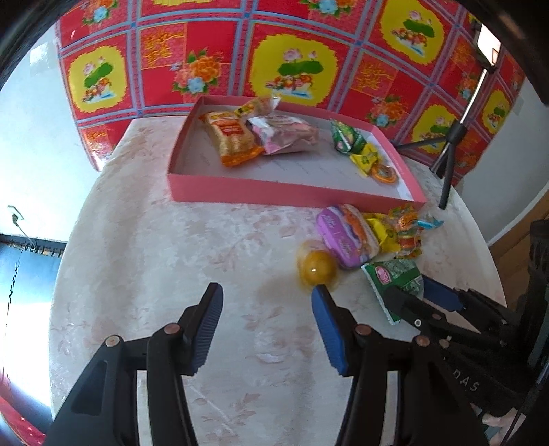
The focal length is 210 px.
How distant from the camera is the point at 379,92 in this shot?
0.230 metres

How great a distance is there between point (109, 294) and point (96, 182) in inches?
5.17

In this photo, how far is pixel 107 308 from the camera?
112mm

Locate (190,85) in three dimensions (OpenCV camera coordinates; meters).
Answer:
(-0.103, -0.203, 0.223)

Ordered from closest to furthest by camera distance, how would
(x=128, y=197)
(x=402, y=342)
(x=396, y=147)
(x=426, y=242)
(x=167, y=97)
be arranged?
(x=402, y=342) → (x=128, y=197) → (x=426, y=242) → (x=167, y=97) → (x=396, y=147)

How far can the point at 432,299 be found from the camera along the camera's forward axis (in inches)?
5.41

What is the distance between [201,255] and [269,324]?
7.1cm

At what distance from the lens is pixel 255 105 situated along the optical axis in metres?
0.218

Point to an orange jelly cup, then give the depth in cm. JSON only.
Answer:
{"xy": [316, 269], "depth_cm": 14.8}

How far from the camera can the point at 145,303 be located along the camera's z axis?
12.3 cm

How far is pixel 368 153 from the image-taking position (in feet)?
0.762

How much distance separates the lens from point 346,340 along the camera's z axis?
0.070 metres

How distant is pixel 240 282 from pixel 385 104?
1.099ft

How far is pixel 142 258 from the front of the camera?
140mm

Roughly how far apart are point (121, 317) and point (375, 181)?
0.304 m

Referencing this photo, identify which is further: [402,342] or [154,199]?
[154,199]

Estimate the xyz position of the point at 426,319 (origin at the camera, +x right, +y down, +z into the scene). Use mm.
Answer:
(102, 55, 95)

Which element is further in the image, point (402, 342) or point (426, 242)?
point (426, 242)
